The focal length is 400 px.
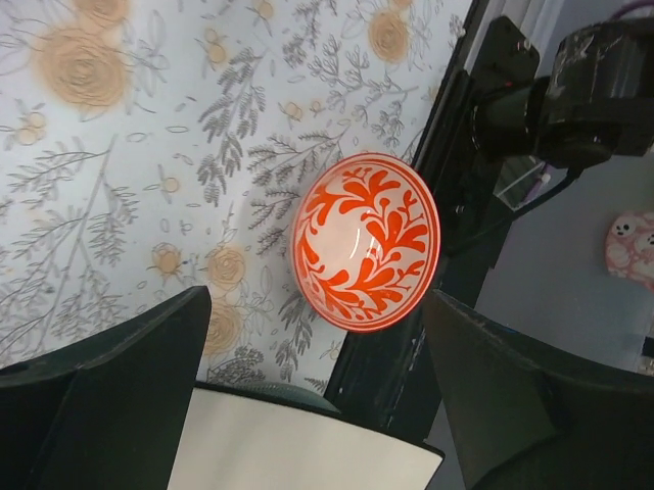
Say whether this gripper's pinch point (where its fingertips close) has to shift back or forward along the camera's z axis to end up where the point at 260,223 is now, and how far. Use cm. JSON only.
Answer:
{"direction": "forward", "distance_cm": 13.2}

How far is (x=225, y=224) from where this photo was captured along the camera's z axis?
0.883 feet

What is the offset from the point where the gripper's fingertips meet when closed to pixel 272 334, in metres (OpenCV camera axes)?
(-0.033, 0.045, 0.145)

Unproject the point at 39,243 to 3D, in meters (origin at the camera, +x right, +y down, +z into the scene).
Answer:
(-0.155, -0.003, 0.220)

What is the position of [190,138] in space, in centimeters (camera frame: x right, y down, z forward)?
(-8.1, -7.0, 25.3)

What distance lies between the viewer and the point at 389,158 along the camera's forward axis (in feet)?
0.842

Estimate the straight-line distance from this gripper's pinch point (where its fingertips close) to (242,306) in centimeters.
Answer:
14.4

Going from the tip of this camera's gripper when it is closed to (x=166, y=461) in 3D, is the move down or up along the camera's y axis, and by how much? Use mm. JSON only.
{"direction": "down", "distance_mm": 40}

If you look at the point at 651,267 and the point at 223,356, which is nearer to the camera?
the point at 223,356

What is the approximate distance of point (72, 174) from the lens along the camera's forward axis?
8.83 inches

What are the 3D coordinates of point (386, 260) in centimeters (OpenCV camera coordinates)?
(5.1, 0.9, 30.4)

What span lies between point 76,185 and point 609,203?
1.859 ft

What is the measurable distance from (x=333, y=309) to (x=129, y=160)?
0.156 m

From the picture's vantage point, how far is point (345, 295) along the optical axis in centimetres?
28.8

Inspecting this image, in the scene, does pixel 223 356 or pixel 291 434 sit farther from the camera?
pixel 223 356

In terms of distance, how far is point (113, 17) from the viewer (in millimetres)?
226

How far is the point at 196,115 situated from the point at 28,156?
9.5 cm

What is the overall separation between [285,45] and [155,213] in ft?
0.479

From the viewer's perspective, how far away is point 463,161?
360 mm

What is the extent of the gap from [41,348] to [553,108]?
35.6 cm

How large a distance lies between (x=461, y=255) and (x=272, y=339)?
0.194 metres

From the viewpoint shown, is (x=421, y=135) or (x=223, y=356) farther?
(x=421, y=135)

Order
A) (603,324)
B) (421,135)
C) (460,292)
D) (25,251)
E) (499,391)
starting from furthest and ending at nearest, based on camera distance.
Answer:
(603,324)
(460,292)
(421,135)
(25,251)
(499,391)

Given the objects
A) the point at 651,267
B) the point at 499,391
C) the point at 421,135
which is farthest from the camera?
the point at 651,267

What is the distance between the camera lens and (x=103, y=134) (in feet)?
0.754

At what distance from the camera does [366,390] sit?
34.1cm

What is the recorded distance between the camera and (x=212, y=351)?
274 millimetres
